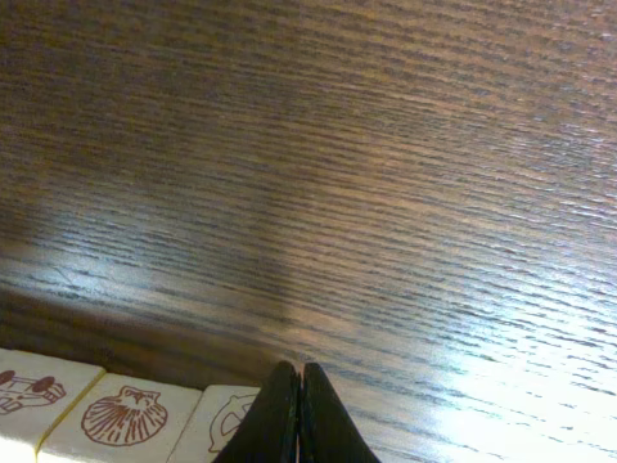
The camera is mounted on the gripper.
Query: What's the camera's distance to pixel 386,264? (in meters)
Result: 0.102
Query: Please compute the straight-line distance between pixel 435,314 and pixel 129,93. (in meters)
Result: 0.091
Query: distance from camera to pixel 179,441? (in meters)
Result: 0.099
